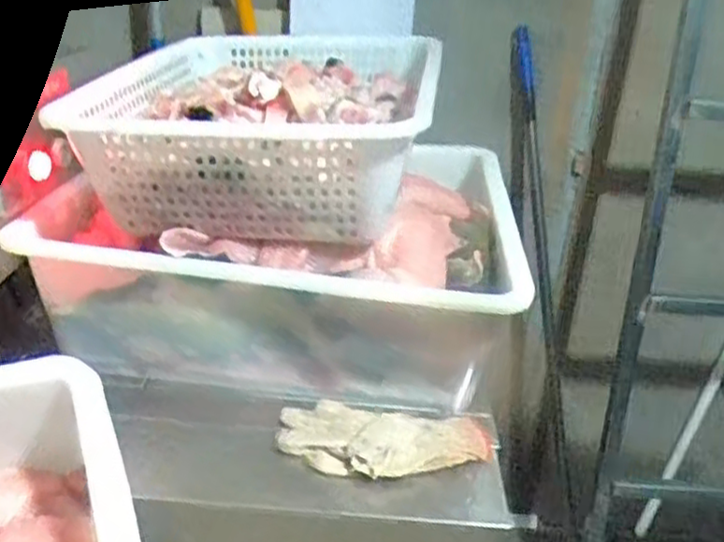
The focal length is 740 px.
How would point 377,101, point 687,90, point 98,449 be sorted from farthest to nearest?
point 687,90 > point 377,101 > point 98,449

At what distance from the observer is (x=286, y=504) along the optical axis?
619mm

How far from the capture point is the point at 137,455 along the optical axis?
0.657 metres

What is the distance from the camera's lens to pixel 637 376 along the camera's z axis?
1820mm

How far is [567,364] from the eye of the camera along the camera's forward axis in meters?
1.790

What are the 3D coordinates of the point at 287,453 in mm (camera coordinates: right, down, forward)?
(-68, 167, 671)

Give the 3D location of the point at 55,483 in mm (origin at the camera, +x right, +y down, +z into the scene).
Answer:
(-241, 167, 579)

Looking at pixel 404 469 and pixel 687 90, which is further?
pixel 687 90

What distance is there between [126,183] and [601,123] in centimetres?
107.6

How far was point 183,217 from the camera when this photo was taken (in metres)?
0.669

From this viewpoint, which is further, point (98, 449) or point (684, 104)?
point (684, 104)

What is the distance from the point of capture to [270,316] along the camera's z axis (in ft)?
2.243

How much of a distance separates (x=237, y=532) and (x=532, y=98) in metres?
1.124

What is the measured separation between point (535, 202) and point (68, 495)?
113.5cm

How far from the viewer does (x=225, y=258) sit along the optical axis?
2.148ft

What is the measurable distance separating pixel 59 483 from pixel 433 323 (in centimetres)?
33.5

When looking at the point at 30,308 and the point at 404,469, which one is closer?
the point at 404,469

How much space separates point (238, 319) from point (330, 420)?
0.130m

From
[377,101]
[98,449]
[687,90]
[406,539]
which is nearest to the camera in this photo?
[98,449]

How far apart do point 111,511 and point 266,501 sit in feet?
0.573

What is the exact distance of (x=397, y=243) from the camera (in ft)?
2.328

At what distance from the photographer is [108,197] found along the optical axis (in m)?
0.670

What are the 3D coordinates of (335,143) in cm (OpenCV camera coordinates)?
(-2.2, -10.4, 59.8)
